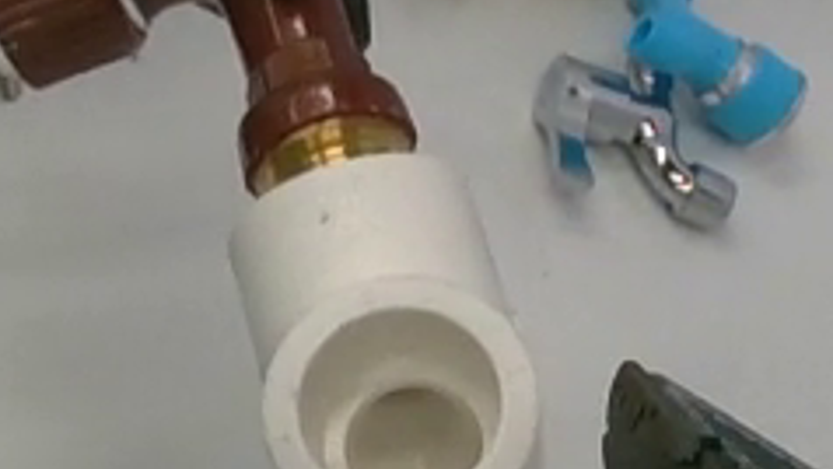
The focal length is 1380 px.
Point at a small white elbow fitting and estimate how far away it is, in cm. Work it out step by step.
Location: (400, 376)
Opposite edges: (265, 398), (523, 348)
Apparent size = √((523 − 265)² + (398 − 348)²) = 263 px
Real size ≈ 3.3 cm
Distance = focal length × real size ÷ apparent size = 1380 × 3.3 ÷ 263 = 17.3 cm
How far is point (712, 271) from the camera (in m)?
0.536
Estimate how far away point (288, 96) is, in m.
0.207
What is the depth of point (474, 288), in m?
0.183
